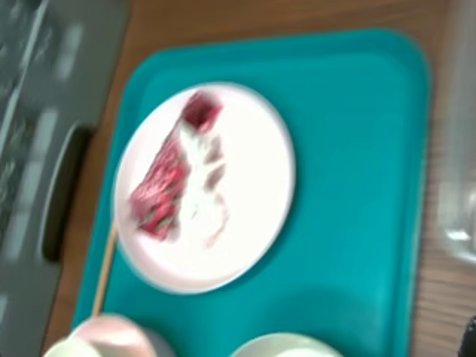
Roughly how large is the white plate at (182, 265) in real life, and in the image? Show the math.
Actual size ≈ 18.5 cm
Edges: (203, 85), (203, 290)
Size in the image = 290 − 85 = 205 px
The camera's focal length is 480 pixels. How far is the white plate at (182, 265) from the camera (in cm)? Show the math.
Distance from the camera = focal length × actual size ÷ size in the image = 480 × 18.5 ÷ 205 = 43.3 cm
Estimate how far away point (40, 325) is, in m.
0.50
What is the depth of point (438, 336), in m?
0.32
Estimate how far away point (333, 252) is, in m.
0.37
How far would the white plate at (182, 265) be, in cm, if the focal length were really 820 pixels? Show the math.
Distance from the camera = focal length × actual size ÷ size in the image = 820 × 18.5 ÷ 205 = 74.0 cm
